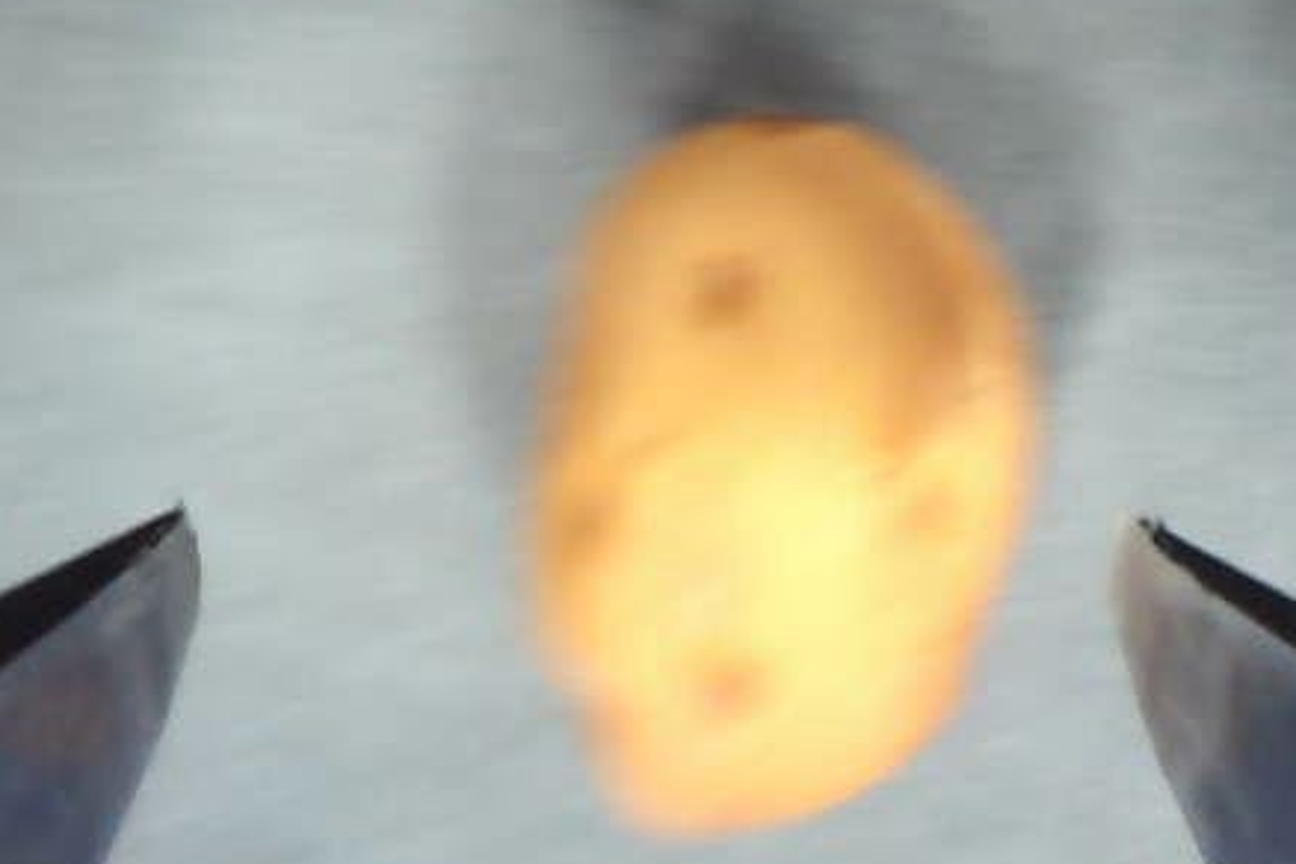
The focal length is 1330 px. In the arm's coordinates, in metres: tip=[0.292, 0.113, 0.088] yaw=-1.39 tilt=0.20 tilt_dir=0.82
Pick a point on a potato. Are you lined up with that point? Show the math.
Potato: at (785, 460)
Going straight down, the gripper lands at: (705, 459)
Offset right in the image: about 0.010 m
Offset up in the image: about 0.001 m
Image right, in the arm's axes = (cos(yaw), sin(yaw)) = (cos(-1.39), sin(-1.39)) = (0.180, -0.984)
Image up, in the arm's axes = (-sin(yaw), cos(yaw)) = (0.984, 0.180)
Move = offset right * image right + offset up * image up = 0.010 * (0.180, -0.984) + 0.001 * (0.984, 0.180) = (0.003, -0.010) m
Goal = tip + move = (0.292, 0.113) + (0.003, -0.010) = (0.295, 0.103) m
Length of the move = sqrt(0.003^2 + (-0.010)^2) = 0.010 m
Lined up (within 0.02 m)? 0.010 < 0.02, so yes
